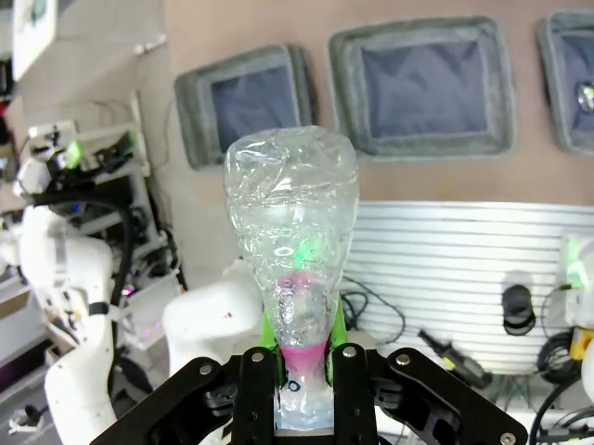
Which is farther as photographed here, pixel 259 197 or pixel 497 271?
pixel 497 271

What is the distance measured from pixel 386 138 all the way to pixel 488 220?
0.314 m

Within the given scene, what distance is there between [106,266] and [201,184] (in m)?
0.342

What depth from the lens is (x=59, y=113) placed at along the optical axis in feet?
8.420

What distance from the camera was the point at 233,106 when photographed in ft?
2.278

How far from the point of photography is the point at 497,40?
384mm

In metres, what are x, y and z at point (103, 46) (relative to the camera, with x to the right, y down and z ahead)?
(-1.479, -1.412, 2.062)

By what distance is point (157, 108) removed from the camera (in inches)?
82.25

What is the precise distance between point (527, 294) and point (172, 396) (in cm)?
81.6

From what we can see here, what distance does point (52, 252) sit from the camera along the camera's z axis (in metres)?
0.472

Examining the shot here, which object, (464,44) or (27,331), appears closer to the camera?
(464,44)

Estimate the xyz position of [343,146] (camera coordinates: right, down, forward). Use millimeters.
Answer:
(17, -28, 113)

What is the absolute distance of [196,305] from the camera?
1.992 ft

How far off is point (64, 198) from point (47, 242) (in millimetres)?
130

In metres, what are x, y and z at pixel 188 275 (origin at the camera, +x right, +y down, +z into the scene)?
(-0.789, 0.346, 2.435)

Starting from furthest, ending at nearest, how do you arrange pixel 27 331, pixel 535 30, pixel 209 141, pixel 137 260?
pixel 27 331, pixel 137 260, pixel 209 141, pixel 535 30

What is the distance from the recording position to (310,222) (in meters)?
0.107

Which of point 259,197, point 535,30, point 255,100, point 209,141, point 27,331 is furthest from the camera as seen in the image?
point 27,331

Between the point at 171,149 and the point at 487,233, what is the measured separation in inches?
78.76

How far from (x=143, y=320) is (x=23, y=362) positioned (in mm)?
3100

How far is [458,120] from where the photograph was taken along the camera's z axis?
1.659 ft

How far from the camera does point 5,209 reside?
5.998 feet
